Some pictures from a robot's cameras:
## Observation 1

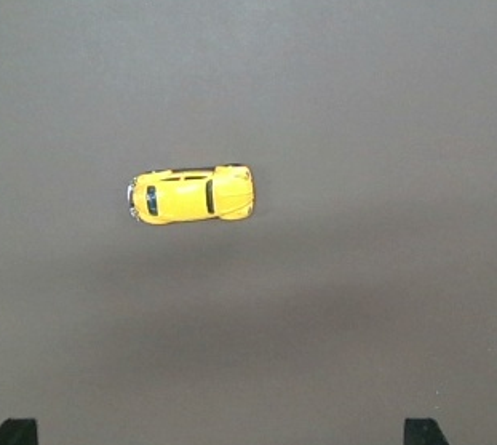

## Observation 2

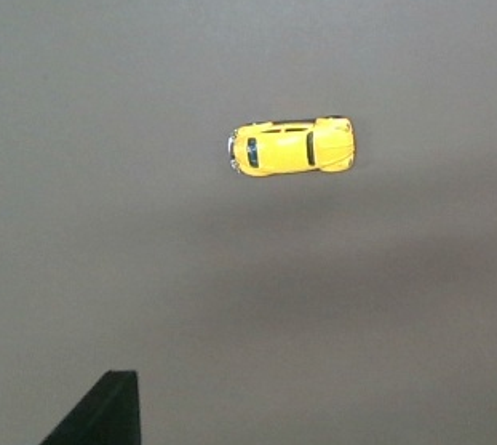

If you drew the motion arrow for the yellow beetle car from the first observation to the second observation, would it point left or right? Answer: right
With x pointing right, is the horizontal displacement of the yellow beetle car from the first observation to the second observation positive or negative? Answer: positive
